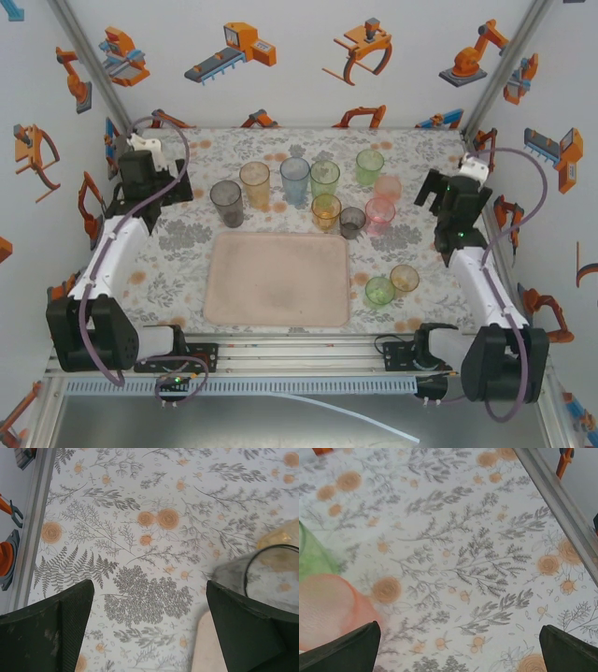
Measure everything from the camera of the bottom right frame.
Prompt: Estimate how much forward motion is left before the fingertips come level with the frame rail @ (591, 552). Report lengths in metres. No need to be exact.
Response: About 0.19 m

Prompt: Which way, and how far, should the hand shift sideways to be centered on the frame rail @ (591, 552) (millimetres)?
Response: Right 180 mm

